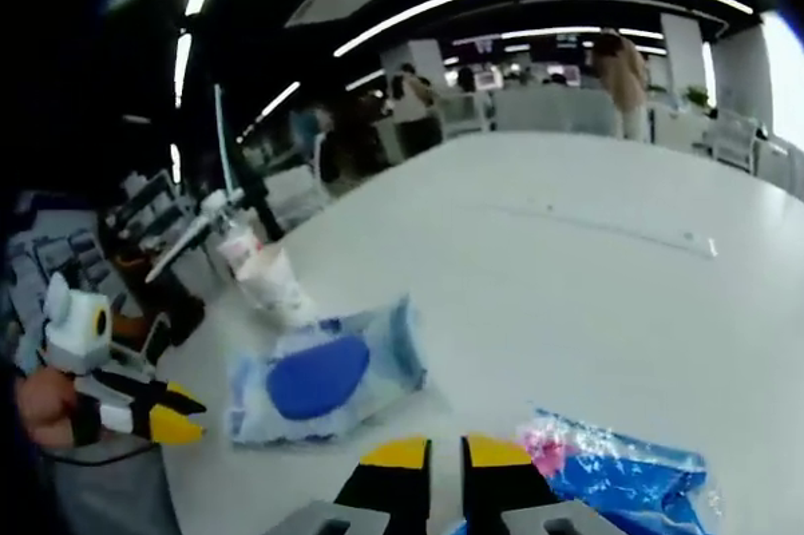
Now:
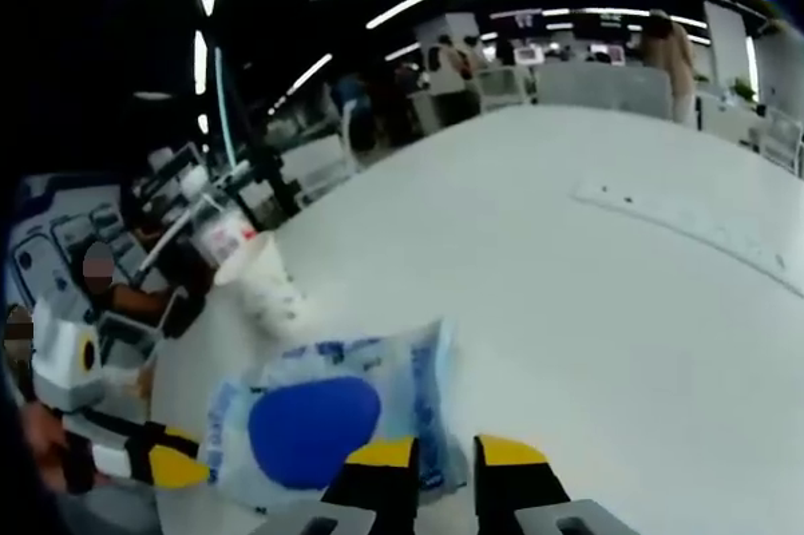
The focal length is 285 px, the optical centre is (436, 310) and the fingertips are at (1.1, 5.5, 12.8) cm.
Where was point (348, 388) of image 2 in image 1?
[344, 346]
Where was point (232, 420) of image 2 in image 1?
[251, 386]
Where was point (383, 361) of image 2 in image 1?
[370, 326]
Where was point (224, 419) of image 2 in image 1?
[245, 386]
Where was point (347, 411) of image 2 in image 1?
[343, 362]
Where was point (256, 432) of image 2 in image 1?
[272, 390]
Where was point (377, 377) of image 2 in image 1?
[367, 337]
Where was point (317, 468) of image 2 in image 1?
[324, 400]
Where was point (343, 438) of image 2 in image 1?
[343, 376]
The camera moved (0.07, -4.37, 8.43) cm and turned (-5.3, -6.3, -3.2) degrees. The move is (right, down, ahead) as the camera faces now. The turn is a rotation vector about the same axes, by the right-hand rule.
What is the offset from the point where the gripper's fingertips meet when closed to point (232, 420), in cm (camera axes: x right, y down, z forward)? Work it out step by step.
Same point in image 1: (251, 386)
Lens distortion: too large to triangulate
Depth by eye ≈ 16.7 cm
Right of the camera ≈ -15.9 cm
Down from the camera ≈ 8.6 cm
Offset = (right, down, depth) − fingertips = (-15.9, 8.6, 16.7) − (1.1, 5.5, 12.8) = (-17.0, 3.1, 3.9) cm
Between the fingers? no
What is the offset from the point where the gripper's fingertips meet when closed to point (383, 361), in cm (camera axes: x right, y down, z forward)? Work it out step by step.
Same point in image 1: (370, 326)
Lens distortion: small
Without the rotation = (370, 326) rotated by (5.3, 6.3, 3.2) degrees = (402, 297)
Disparity in y = 297 − 361 = -64 px
Pixels from centre = 297 − 310 = -13 px
Depth = (focal length × move down − pixels from centre × move ahead) / disparity = (285 × (-4.37) − (-13) × 8.43) / (-64) = (-1245.45 − (-109.59)) / (-64) = -1135.86 / (-64) = 17.7 cm
Right of the camera = (x − centre x) × depth / focal length = (383 − 436) × 17.7 / 285 = -3.3 cm
Down from the camera = (y − centre y) × depth / focal length = (361 − 310) × 17.7 / 285 = 3.2 cm
Offset = (right, down, depth) − fingertips = (-3.3, 3.2, 17.7) − (1.1, 5.5, 12.8) = (-4.4, -2.3, 4.9) cm
Between the fingers? no
